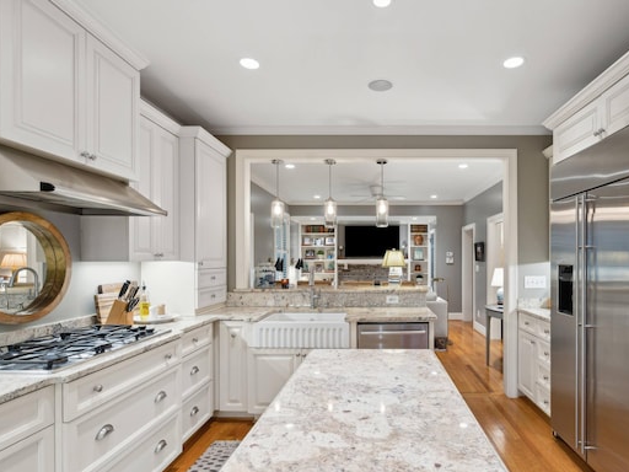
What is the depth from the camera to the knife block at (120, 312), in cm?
251.0
